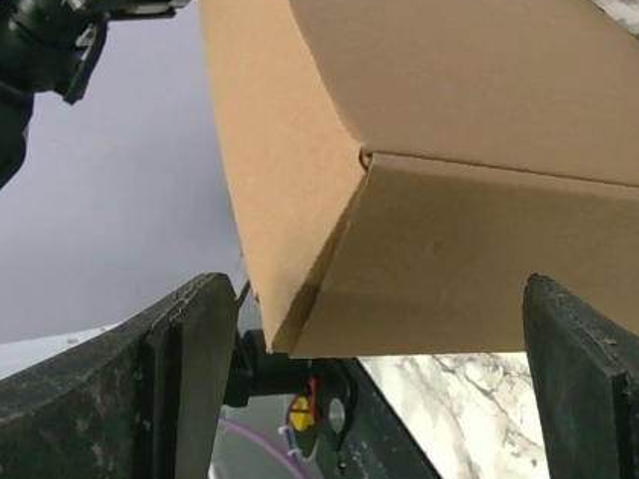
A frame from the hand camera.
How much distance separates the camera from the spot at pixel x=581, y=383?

Around 4 inches.

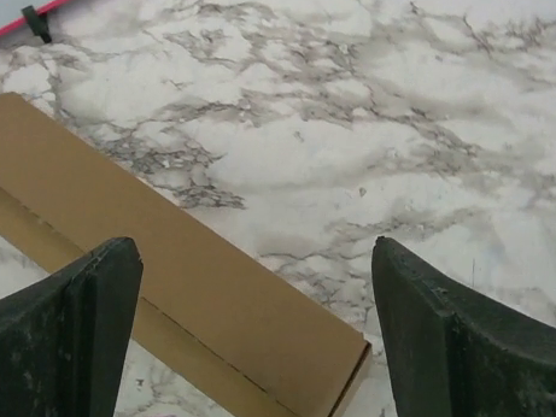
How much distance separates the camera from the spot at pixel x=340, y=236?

Around 18 inches.

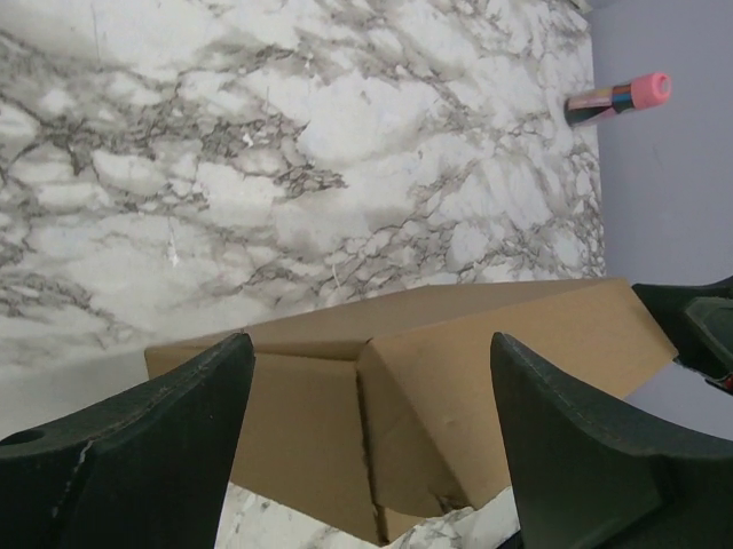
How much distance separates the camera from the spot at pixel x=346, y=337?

Around 7 inches.

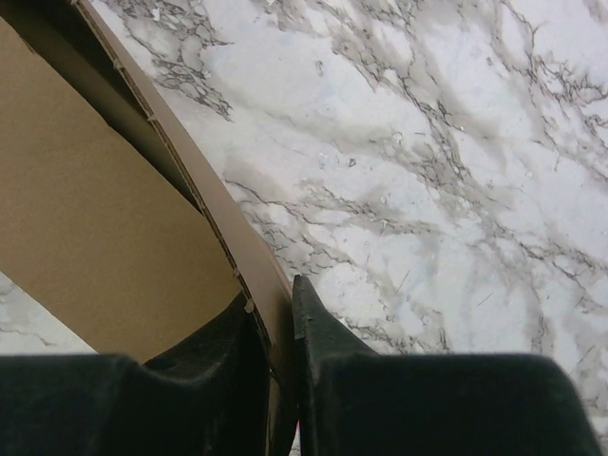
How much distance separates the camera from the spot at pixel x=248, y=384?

Around 4 inches.

